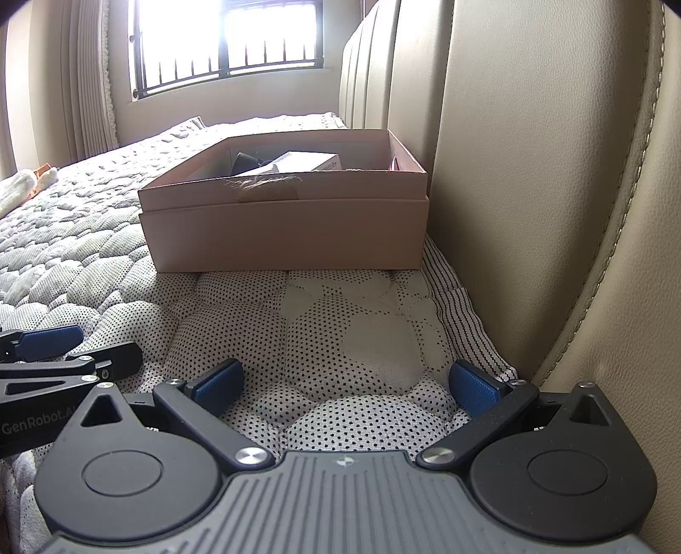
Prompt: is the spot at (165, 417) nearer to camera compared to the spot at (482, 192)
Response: Yes.

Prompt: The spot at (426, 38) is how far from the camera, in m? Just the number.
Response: 0.22

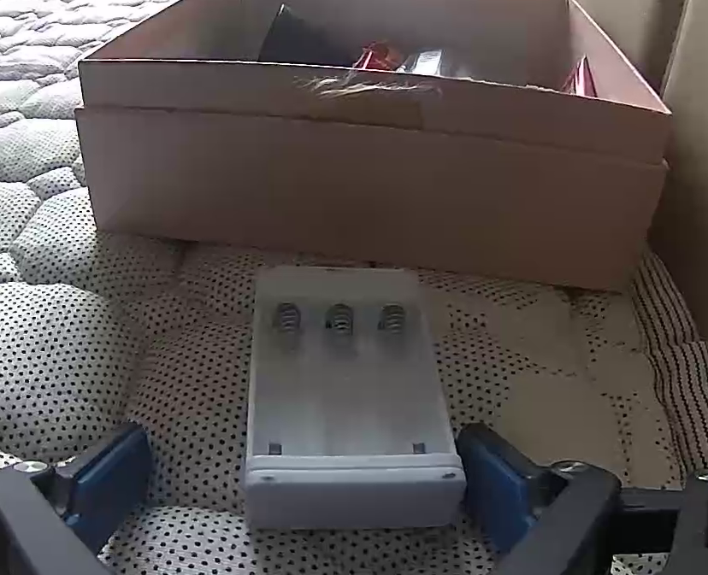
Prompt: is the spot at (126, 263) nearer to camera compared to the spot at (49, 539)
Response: No.

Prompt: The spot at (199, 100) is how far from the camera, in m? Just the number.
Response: 0.19

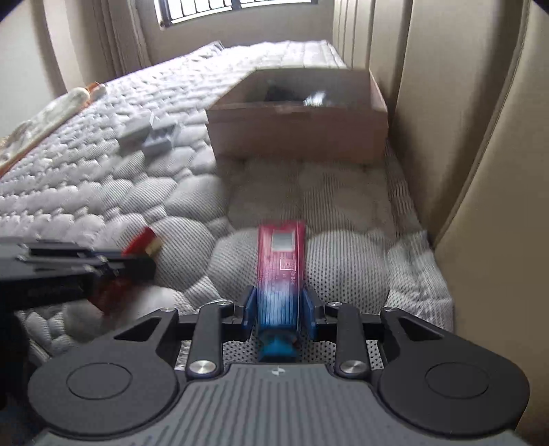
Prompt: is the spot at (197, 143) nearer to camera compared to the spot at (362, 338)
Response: No.

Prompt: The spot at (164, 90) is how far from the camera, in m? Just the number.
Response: 0.62

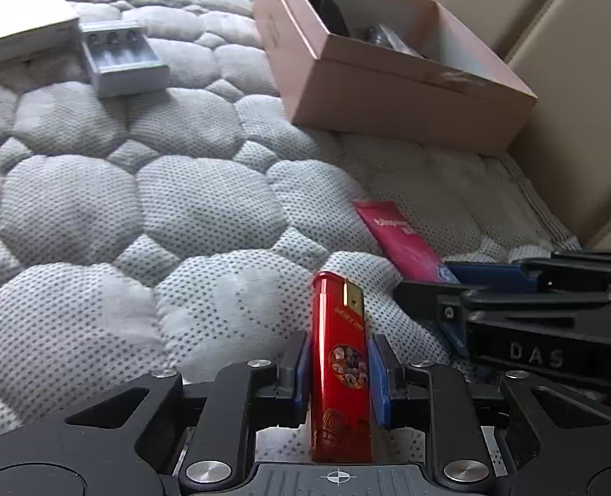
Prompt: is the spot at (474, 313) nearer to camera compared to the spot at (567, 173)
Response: Yes.

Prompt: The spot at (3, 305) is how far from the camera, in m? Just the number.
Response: 0.14

